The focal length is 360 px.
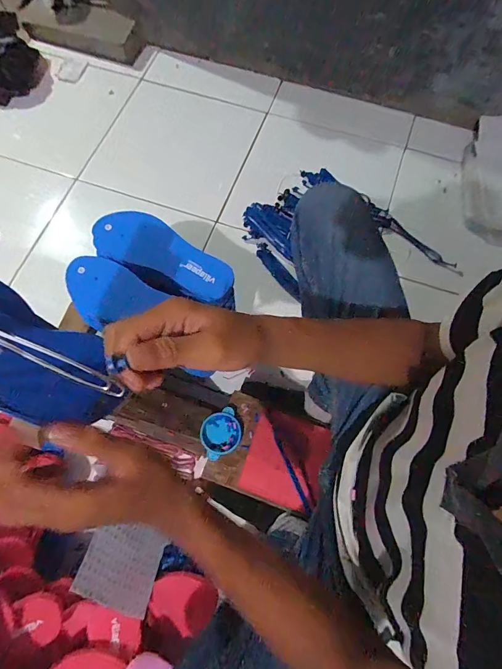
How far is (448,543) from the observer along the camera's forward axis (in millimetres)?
214

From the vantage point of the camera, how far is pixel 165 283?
0.557m

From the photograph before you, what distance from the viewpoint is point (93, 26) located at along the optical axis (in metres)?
1.025

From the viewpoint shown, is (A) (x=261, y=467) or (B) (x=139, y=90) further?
(B) (x=139, y=90)

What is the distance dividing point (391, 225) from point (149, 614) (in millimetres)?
886

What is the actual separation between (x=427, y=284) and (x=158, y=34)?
100.7 centimetres

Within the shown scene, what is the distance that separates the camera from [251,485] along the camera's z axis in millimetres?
606

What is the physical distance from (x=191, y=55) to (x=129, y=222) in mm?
770

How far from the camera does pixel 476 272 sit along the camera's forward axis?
81.9 cm

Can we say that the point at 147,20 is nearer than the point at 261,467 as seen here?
No

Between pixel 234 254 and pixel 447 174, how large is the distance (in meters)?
0.594

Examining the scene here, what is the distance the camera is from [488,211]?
0.875m

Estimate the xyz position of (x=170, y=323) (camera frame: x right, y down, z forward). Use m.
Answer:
(-0.058, -0.008, 0.262)

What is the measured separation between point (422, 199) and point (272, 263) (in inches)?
16.90

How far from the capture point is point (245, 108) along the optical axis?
3.364 ft

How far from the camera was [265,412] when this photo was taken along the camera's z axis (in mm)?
664

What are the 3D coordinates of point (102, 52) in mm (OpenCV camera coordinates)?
(-444, -842, 1079)

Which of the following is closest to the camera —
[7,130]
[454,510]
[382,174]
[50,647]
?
[454,510]

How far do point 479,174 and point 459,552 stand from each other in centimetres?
100.1

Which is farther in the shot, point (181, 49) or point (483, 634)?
point (181, 49)

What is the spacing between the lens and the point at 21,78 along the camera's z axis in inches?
38.23

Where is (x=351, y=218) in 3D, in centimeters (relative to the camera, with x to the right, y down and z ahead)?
(23.3, -26.9, 84.2)

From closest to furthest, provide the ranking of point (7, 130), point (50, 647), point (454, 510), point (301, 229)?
1. point (454, 510)
2. point (50, 647)
3. point (301, 229)
4. point (7, 130)
